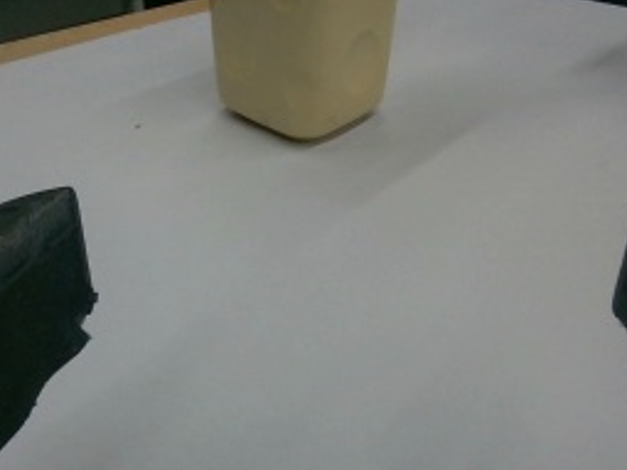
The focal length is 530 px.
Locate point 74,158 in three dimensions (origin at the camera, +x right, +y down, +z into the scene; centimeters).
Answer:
(-12.6, -4.0, 28.0)

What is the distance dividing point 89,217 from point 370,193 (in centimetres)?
13.2

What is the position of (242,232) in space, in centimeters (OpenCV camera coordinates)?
(-3.2, -0.1, 23.6)

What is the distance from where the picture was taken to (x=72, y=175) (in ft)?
0.88

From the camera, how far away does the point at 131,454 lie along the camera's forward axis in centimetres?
15.3

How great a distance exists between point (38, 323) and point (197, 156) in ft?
0.73

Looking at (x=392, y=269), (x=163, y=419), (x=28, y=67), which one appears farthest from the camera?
(x=28, y=67)

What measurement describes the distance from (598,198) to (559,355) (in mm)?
116

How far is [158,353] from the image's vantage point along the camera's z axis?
0.18m

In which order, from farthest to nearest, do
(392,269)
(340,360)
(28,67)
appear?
(28,67), (392,269), (340,360)

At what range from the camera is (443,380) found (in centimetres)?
17.7

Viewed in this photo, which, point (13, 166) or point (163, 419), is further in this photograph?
point (13, 166)

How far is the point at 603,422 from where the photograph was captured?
16.6 cm

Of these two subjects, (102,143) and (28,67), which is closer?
(102,143)

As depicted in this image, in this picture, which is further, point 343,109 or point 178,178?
point 343,109

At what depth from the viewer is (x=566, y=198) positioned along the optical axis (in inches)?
10.47

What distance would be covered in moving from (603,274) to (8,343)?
0.22 meters

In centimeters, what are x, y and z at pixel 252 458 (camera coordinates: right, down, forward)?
(-1.8, 6.4, 15.3)

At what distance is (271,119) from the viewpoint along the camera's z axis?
11.58 inches

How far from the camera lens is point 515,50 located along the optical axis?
1.443ft

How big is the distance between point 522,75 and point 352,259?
25.8 centimetres

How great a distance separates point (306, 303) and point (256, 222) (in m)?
0.06

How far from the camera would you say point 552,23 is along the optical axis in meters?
0.51
